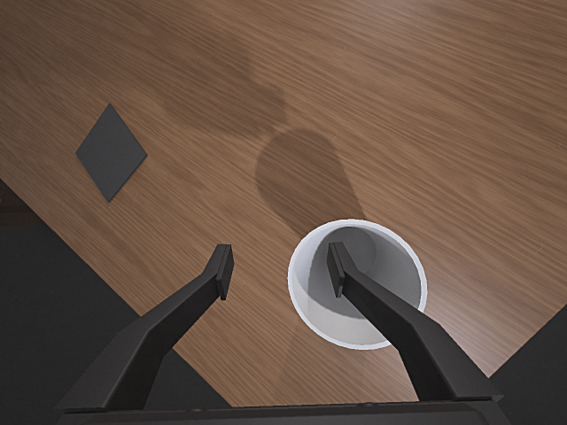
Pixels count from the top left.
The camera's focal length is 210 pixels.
The lateral and vertical move bringing the gripper in line with the cup at 368,260 is 9cm right and 8cm down.
Along the gripper's pointing direction, the cup at 368,260 lies ahead of the fingertips by 7cm.
The sideways and vertical offset from the gripper's axis to the spot at pixel 463,126 is 17cm right and 4cm up.
Along the gripper's pointing direction, the tile at 111,153 lies ahead of the fingertips by 24cm.
